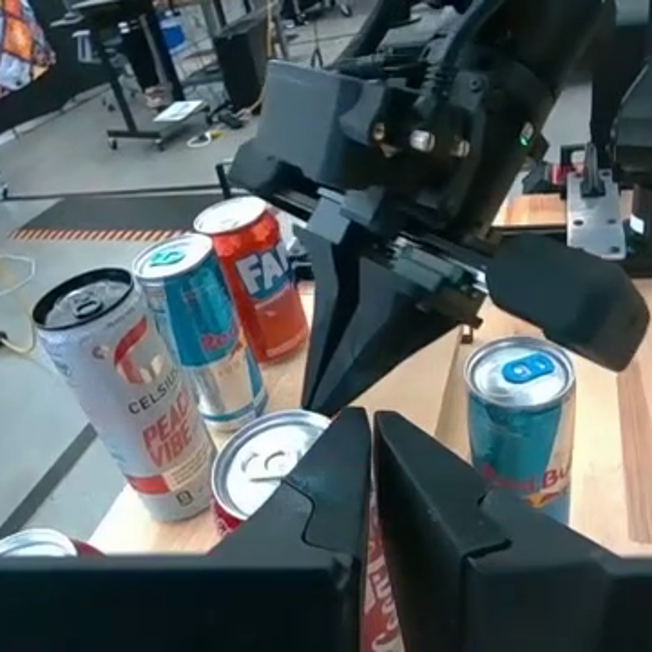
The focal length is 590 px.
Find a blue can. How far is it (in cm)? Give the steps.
Position in the image: (518, 370)
Edges: (469, 430), (573, 430)
Apparent size = 573 - 469 = 104 px
Actual size ≈ 4.9 cm
Depth = focal length × actual size / apparent size = 590 × 4.9 / 104 = 27.8 cm
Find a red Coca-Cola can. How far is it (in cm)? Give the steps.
Position in the image: (265, 450)
Edges: (212, 512), (300, 409)
Apparent size = √((300 - 212)² + (512 - 409)²) = 135 px
Actual size ≈ 5.4 cm
Depth = focal length × actual size / apparent size = 590 × 5.4 / 135 = 23.6 cm
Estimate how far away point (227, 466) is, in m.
0.230
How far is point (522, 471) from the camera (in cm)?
29.2
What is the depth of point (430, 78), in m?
0.187
